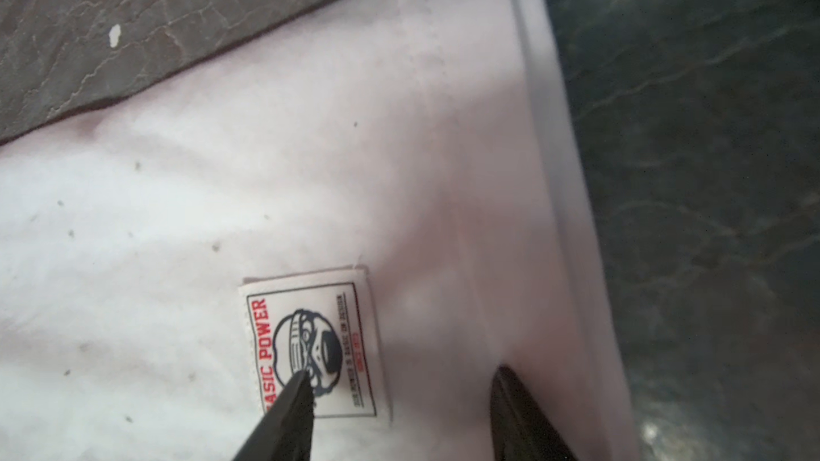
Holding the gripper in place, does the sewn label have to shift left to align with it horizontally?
No
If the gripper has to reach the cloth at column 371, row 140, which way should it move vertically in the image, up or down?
up
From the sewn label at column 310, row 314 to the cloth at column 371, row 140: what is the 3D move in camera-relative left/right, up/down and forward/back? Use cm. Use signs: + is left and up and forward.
[-1.7, 4.5, -0.6]
